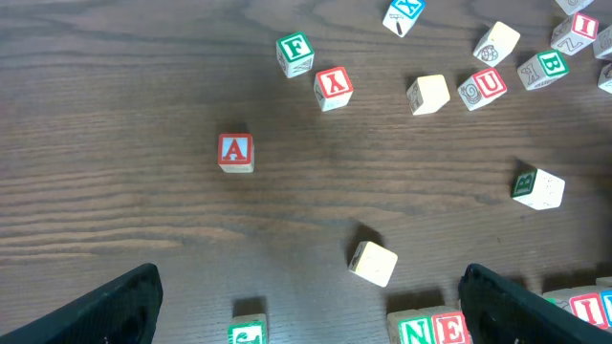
Q1. Relative to the green-lettered cube at pixel (538, 186), does the gripper go toward or away from it when sliding slightly right in the camera's view?
A1. toward

Q2. On the horizontal interval spanning the centers of the block at pixel (294, 48) and the green-lettered cube at pixel (538, 186), which end, right or left, is the green-lettered cube at pixel (538, 186) at?
A2. right

